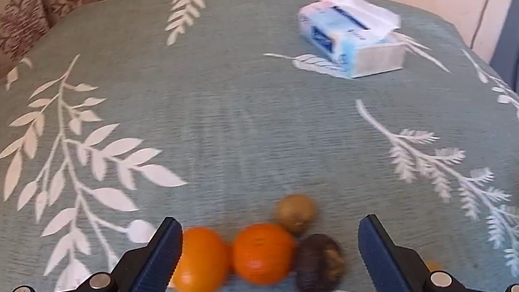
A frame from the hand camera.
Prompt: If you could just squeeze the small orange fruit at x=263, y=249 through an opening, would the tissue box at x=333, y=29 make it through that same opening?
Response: no

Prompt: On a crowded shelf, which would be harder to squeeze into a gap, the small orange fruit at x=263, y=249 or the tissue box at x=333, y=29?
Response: the tissue box

